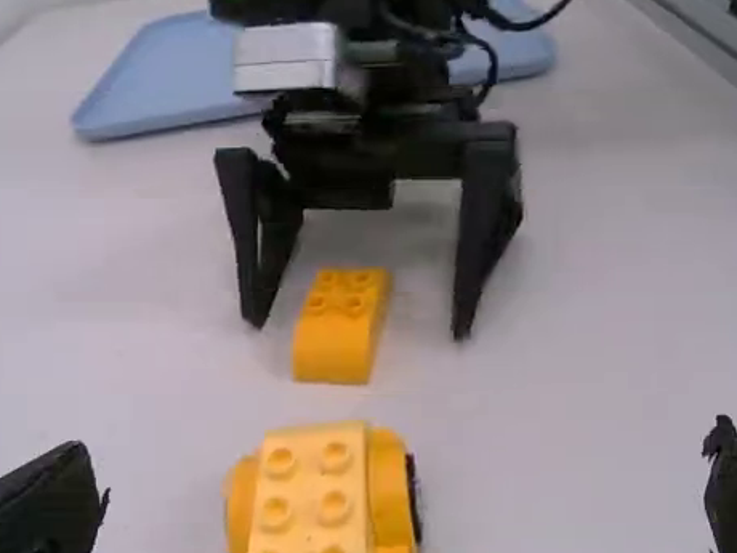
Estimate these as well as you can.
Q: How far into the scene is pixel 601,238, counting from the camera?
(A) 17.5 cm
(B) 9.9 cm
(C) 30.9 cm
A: (C) 30.9 cm
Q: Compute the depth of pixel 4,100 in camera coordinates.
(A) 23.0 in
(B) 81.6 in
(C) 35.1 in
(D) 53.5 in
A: (A) 23.0 in
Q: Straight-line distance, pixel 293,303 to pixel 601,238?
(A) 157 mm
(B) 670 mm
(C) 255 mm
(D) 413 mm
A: (A) 157 mm
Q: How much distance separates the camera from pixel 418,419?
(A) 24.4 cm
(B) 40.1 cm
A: (A) 24.4 cm
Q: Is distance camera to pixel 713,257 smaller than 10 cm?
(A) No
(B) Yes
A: (A) No
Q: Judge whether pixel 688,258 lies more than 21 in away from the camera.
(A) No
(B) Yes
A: (A) No
